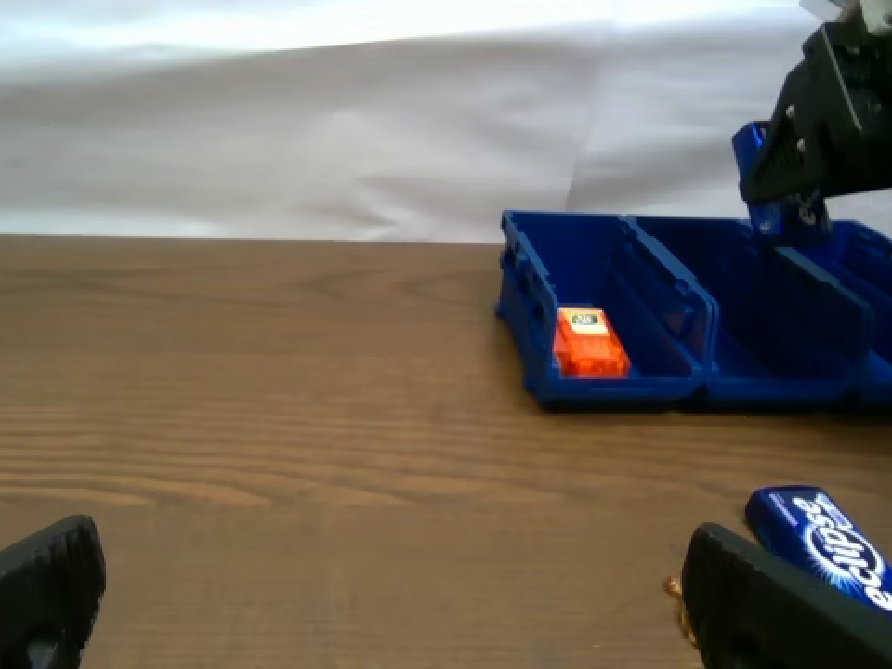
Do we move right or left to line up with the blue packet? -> right
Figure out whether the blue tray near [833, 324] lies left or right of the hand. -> right
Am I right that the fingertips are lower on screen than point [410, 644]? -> no
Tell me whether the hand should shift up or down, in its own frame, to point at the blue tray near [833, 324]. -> down
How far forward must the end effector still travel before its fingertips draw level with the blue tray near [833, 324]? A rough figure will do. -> around 30 centimeters
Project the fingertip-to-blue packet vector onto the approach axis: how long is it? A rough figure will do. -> around 15 centimeters
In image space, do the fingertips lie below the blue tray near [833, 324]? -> yes
